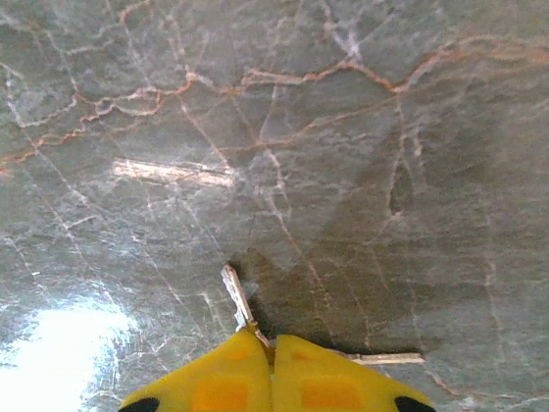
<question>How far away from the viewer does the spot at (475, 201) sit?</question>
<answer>I'd estimate 6.6 centimeters.</answer>
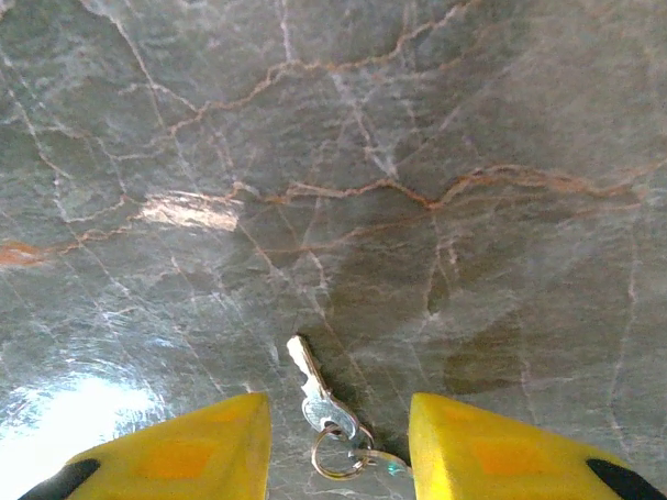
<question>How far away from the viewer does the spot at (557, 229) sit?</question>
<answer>I'd estimate 6.9 centimeters.</answer>
